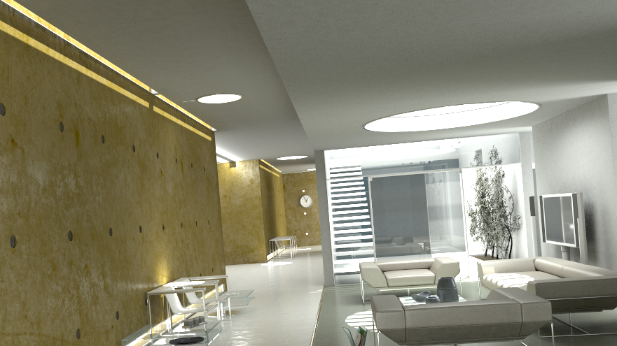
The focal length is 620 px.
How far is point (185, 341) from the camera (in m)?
6.740
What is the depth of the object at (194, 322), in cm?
710.5
